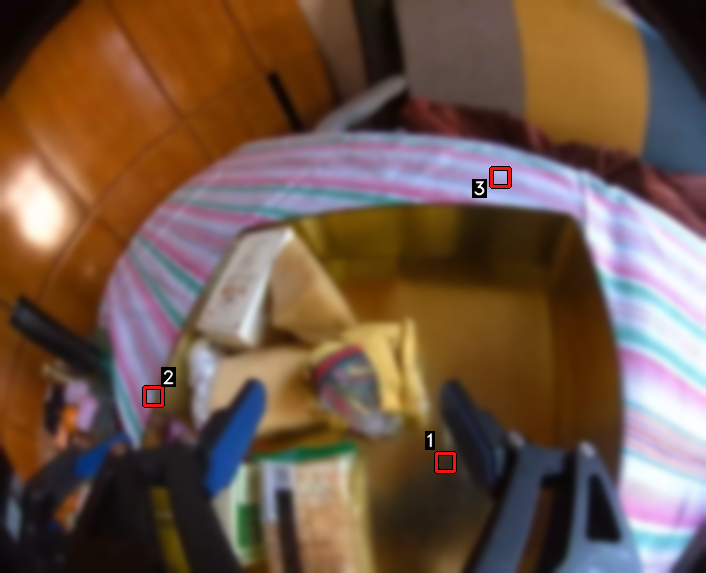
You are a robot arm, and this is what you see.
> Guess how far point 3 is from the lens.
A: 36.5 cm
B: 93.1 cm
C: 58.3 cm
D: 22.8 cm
D
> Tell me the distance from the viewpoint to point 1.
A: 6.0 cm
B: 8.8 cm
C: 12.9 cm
C
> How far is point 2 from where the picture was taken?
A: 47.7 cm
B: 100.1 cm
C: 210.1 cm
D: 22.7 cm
D
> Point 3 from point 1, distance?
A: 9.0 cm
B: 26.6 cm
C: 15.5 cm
B
